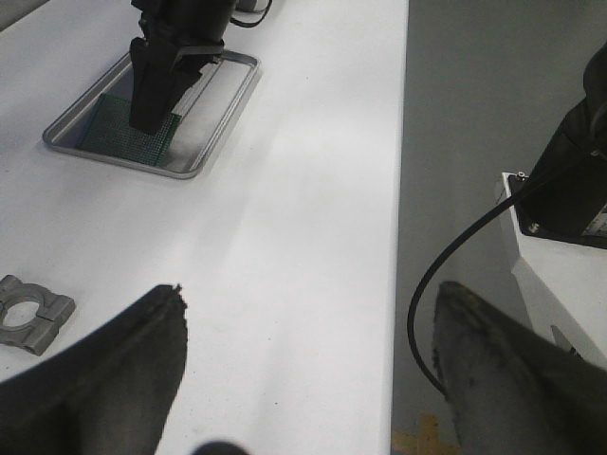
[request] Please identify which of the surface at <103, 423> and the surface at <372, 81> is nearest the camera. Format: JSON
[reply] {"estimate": "surface at <103, 423>"}
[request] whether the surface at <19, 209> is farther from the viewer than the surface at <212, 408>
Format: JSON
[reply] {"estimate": true}
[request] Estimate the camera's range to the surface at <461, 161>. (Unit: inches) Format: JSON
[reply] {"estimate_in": 68.5}
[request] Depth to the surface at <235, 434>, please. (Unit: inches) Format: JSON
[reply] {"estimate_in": 10.6}
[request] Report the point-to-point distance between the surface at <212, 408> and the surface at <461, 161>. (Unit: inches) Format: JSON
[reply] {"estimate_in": 63.8}
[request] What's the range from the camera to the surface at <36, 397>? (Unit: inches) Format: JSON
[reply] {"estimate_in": 2.5}
